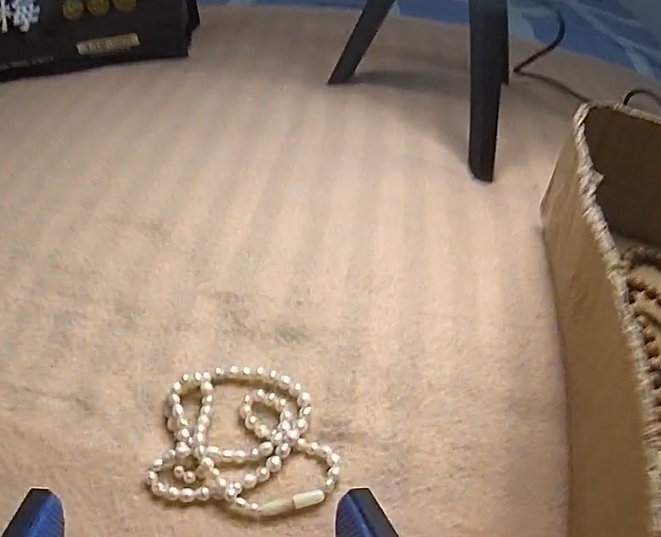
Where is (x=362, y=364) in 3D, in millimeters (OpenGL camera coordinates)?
(11, -32, -176)

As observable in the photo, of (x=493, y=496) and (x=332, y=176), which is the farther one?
(x=332, y=176)

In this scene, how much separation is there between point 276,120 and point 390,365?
0.17 metres

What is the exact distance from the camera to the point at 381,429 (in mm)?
159

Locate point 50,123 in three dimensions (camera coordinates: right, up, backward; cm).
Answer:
(-16.9, 9.9, -28.7)

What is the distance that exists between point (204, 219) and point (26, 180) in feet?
0.37

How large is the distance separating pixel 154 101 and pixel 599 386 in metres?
0.28

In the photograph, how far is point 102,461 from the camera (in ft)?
0.47

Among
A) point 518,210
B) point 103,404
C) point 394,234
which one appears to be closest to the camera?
point 103,404

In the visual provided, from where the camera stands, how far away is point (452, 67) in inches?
13.97

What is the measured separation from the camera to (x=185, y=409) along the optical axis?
15.9cm

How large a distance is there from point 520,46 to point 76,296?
1.314 ft

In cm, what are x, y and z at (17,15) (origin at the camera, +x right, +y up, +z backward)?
(-21.4, 20.3, -30.6)

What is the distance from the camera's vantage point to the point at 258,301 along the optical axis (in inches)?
7.57

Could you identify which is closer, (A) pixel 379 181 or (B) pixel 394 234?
(B) pixel 394 234

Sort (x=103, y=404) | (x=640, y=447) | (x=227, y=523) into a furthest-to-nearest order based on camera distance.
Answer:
(x=103, y=404) > (x=227, y=523) > (x=640, y=447)

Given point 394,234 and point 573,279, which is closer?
point 573,279

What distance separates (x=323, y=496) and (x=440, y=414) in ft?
0.16

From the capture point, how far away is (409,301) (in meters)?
0.20

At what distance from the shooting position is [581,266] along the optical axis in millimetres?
158

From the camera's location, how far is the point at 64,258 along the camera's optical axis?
20.4 centimetres

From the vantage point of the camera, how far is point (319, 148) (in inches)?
10.50

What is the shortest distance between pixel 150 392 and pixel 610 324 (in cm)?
14.5
